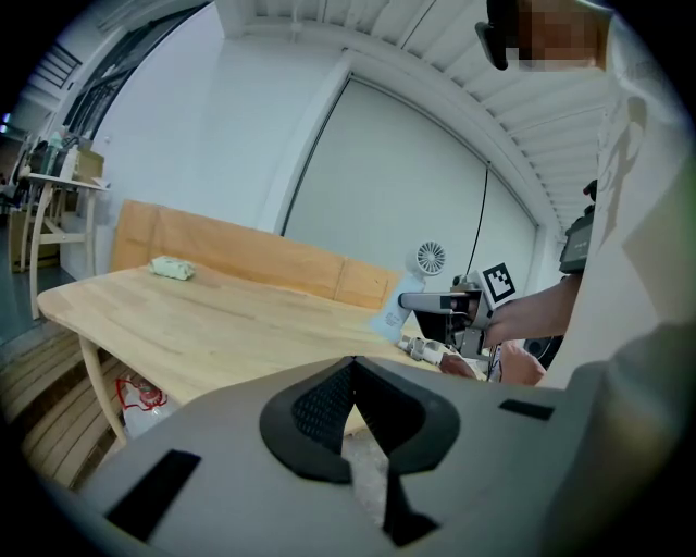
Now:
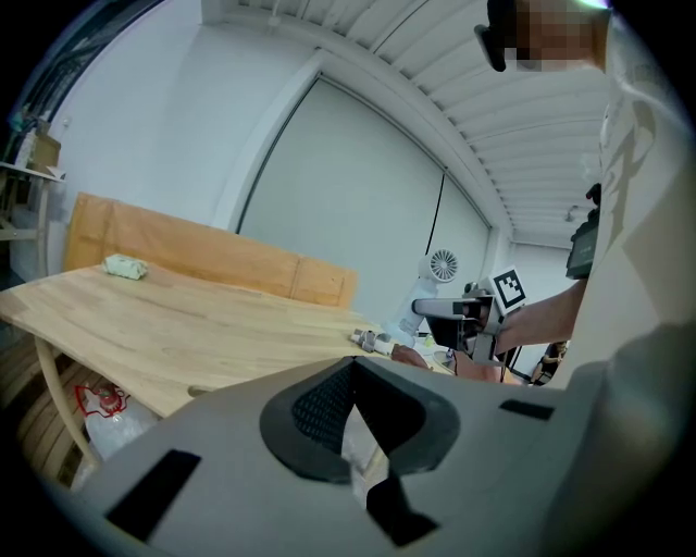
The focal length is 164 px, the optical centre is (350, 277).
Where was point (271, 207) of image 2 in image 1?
[314, 209]
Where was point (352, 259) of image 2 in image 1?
[396, 261]
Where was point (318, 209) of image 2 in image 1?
[360, 210]
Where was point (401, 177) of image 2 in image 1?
[444, 174]
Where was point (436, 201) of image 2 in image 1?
[481, 198]
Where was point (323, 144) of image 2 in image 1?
[362, 144]
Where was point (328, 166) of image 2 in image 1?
[369, 167]
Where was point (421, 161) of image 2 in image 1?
[462, 156]
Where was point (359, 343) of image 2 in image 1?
[407, 350]
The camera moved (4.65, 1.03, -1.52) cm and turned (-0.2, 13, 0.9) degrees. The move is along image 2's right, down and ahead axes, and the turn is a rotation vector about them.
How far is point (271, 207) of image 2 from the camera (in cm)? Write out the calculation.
Match in image 1: (314, 209)
Lens distortion: too large to triangulate
Depth by eye ≈ 103.2 cm
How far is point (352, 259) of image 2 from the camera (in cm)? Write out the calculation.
Match in image 1: (396, 261)
Lens distortion: small
Corrected for the turn = (396, 261) rotated by (0.2, -13, -0.9) degrees = (357, 261)
Parallax in x = 357 − 352 = 5 px, too small to triangulate
Depth by eye ≈ 138.7 cm
